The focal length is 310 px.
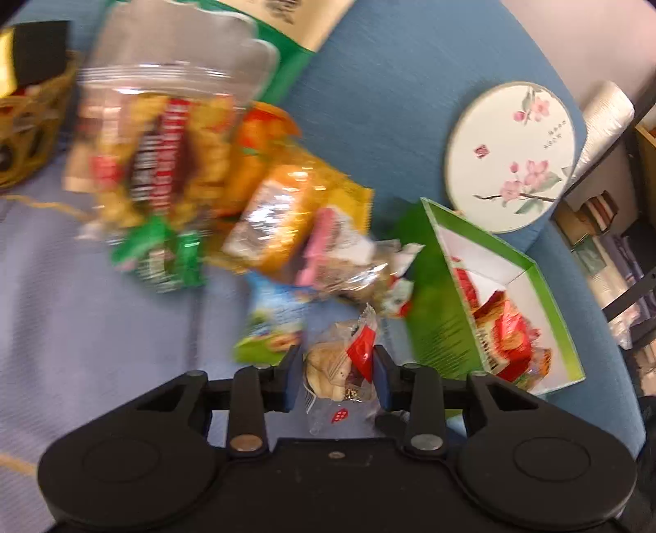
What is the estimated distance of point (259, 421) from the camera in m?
0.068

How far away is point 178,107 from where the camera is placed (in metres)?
0.124

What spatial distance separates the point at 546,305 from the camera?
1.273 feet

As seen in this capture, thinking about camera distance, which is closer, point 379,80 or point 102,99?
point 102,99

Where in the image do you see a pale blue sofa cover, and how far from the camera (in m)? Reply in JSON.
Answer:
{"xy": [82, 328], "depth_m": 0.119}

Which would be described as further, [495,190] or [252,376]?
[495,190]

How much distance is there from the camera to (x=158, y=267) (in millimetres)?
146

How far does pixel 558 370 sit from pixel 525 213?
0.227m

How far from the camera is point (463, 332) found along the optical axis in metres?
0.217

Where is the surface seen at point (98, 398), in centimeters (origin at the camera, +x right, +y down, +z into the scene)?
(-11.7, 5.7, 10.8)

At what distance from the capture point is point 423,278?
26.8cm

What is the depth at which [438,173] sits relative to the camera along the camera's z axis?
0.302 meters

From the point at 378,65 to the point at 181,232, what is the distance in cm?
21.3

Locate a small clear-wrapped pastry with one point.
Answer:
(328, 369)

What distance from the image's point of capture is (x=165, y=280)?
5.90 inches

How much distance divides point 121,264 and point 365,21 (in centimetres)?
26.2

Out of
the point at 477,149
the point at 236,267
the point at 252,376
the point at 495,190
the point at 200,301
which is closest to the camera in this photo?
the point at 252,376

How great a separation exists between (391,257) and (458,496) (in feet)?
0.659

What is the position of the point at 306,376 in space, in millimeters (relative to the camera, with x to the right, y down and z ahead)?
(-13, 43, 134)
